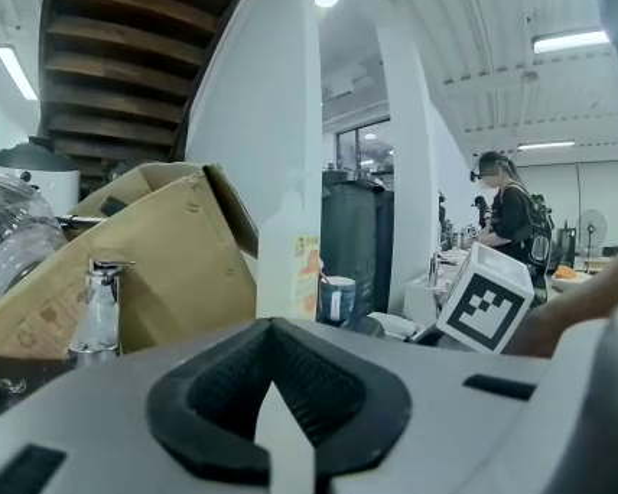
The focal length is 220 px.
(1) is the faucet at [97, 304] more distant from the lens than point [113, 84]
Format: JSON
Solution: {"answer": false}
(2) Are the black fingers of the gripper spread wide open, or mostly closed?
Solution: The gripper looks mostly closed, with its black fingers brought together.
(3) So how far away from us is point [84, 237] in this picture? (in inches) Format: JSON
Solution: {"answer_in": 7.3}
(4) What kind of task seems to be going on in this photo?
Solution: It looks like a kitchen-type chore near a sink, though the exact task isn't clear.
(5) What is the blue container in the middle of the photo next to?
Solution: It is next to a pale bottle with an orange and yellow label.
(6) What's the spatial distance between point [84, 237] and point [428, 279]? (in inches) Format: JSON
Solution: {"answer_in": 51.1}
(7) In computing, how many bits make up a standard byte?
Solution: Eight bits
